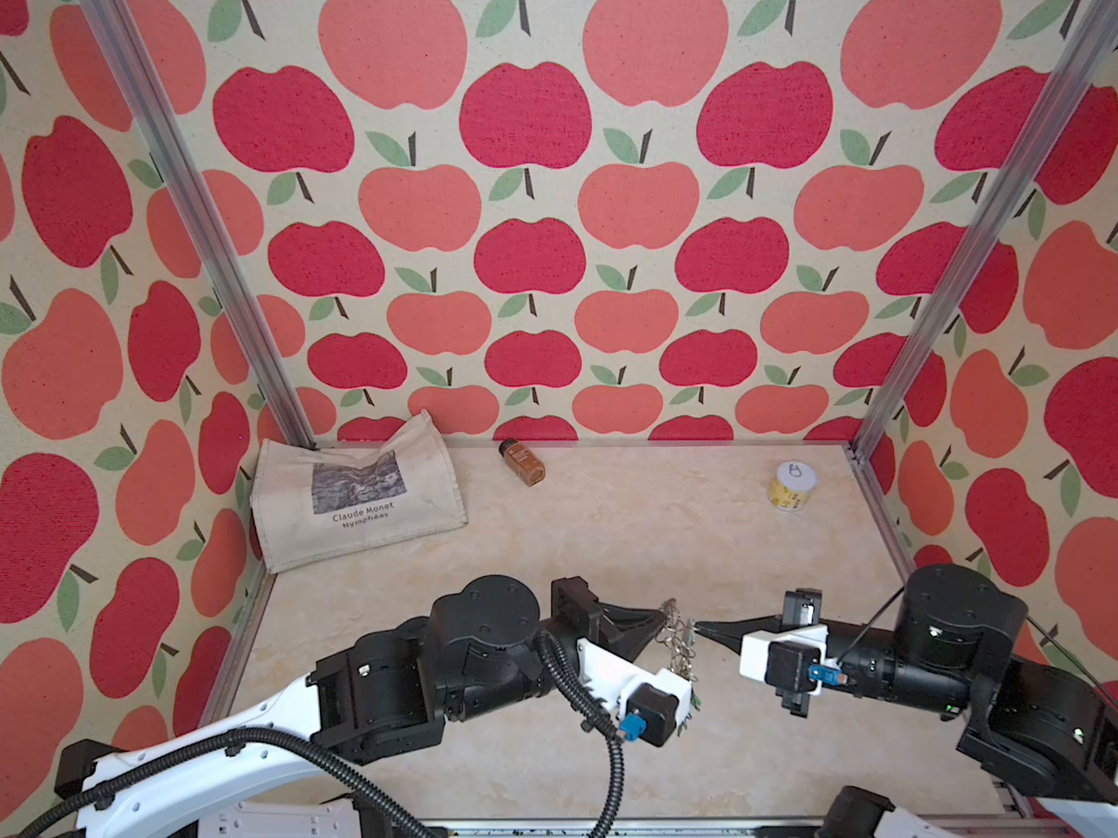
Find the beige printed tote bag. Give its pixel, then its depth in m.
(311, 506), 1.033 m
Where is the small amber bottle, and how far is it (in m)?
(522, 461), 1.161 m
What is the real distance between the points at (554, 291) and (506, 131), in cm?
26.0
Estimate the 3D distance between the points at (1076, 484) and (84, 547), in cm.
122.4
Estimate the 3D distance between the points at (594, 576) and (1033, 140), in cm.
89.3
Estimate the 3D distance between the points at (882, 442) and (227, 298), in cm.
128.2
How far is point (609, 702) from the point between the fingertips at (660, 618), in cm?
13.0
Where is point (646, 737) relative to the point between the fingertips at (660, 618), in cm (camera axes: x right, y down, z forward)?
-3.3, 5.8, -12.8
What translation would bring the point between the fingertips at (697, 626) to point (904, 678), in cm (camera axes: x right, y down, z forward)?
13.3, 1.9, -9.6
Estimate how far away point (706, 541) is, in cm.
108.9
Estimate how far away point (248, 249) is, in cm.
96.0
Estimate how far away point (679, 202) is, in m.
0.920
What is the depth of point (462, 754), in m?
0.841
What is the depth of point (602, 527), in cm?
110.6
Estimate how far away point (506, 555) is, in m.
1.073
